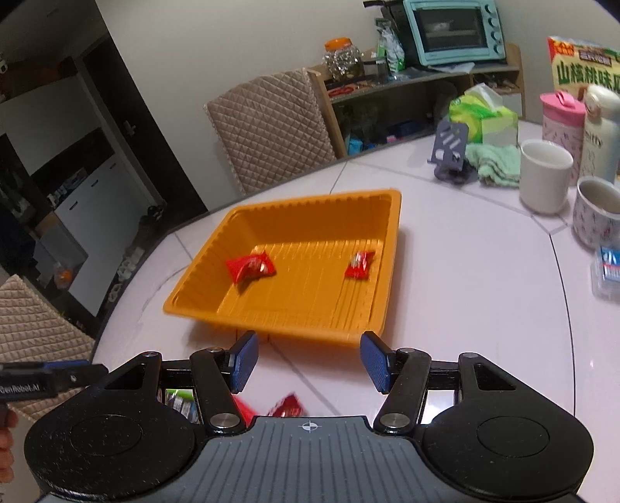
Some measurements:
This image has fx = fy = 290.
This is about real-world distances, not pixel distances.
(1) Between point (x=247, y=279) and point (x=173, y=449), how far is it? Round it.
Solution: About 39 cm.
(2) Does point (x=68, y=234) or point (x=216, y=58) sit farther from the camera?
Solution: Point (x=68, y=234).
(3) Estimate the distance from the camera to point (x=207, y=434). Round it.
Solution: About 5 cm.
(4) What distance separates point (x=214, y=84) from the camera? Round it.
Solution: About 109 cm.
(5) So which is further, point (x=245, y=104) or point (x=247, y=279)?
Solution: Point (x=245, y=104).
(6) Depth estimate for point (x=173, y=449), please. Round it.
Solution: About 4 cm.
(7) Q: distance between point (x=207, y=434) and point (x=68, y=234)? Round it.
Solution: About 249 cm.
(8) Kindly provide the distance between point (x=245, y=104) and point (x=216, y=58). Round it.
Solution: About 33 cm.
